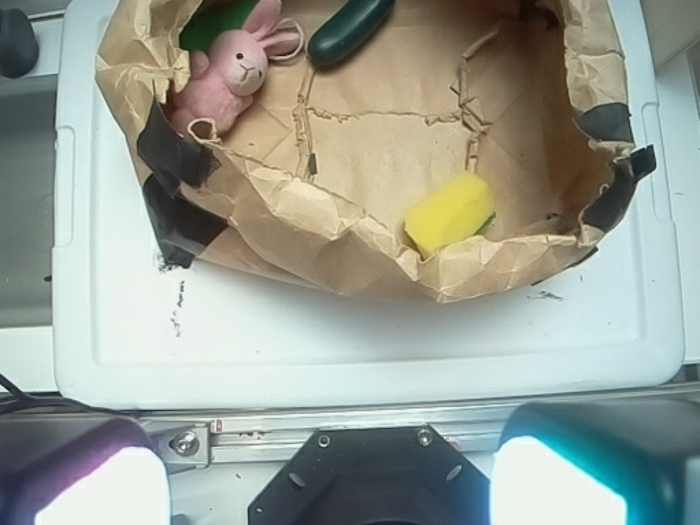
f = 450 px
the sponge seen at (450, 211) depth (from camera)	0.26 m
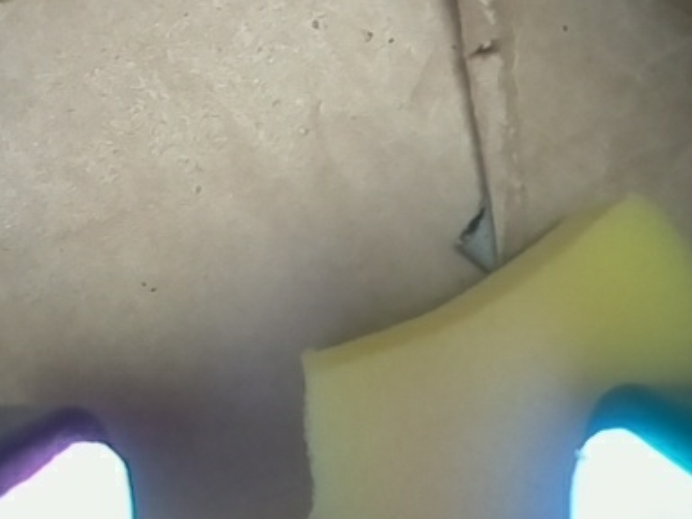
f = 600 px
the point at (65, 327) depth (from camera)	0.09 m
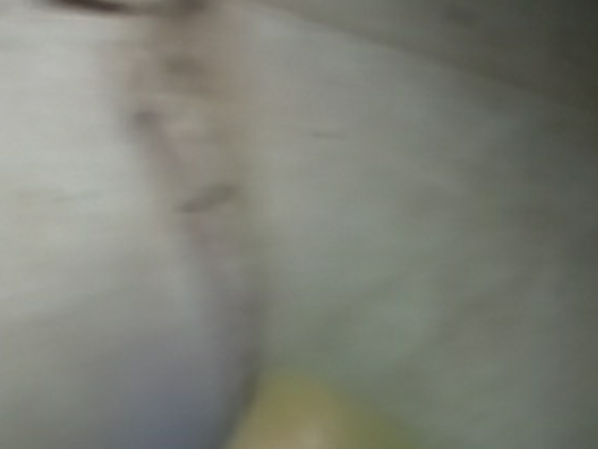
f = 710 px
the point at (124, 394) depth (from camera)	0.07 m
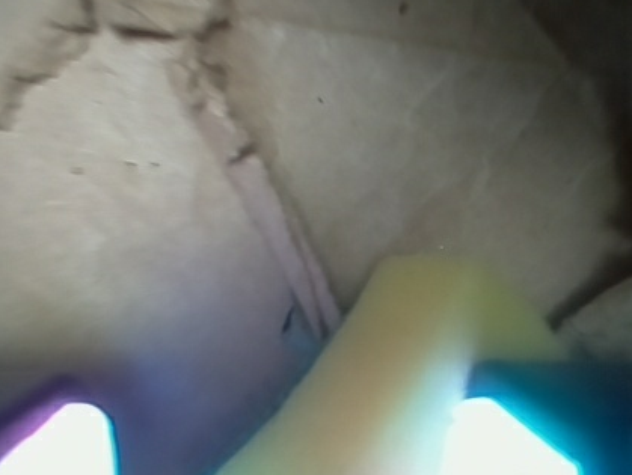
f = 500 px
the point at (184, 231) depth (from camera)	0.07 m
